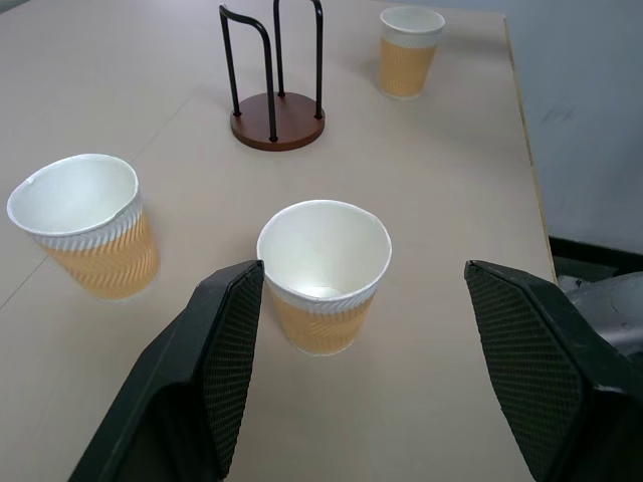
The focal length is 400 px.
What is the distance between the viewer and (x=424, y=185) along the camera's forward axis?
0.365 meters

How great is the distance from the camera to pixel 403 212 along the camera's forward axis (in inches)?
13.40

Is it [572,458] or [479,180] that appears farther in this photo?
[479,180]

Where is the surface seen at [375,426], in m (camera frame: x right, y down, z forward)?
(0.031, 0.106, 0.228)

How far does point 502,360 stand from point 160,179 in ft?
1.150

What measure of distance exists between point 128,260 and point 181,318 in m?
0.205

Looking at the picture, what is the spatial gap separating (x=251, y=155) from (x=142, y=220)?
0.537 ft

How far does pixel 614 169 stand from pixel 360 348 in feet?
3.121

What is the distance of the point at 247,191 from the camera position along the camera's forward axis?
360 mm

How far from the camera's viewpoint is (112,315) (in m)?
0.276

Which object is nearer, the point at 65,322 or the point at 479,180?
the point at 65,322

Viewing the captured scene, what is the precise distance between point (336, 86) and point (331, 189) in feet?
0.585

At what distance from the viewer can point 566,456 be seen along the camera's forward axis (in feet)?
0.210

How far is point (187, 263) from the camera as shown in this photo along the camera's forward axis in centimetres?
30.7

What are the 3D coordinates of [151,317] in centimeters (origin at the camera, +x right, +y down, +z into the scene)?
(-11.9, 5.2, 27.5)

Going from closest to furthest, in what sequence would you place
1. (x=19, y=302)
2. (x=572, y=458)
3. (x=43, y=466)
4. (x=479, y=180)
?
(x=572, y=458) < (x=43, y=466) < (x=19, y=302) < (x=479, y=180)

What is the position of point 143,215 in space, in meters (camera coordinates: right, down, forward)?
(-0.114, -0.018, 0.253)

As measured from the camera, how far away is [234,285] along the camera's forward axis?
0.265 feet

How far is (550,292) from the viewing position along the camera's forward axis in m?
0.076

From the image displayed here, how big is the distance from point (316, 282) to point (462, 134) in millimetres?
254

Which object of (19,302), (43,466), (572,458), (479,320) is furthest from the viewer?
(19,302)

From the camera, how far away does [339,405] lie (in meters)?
0.236

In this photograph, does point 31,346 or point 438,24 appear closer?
point 31,346
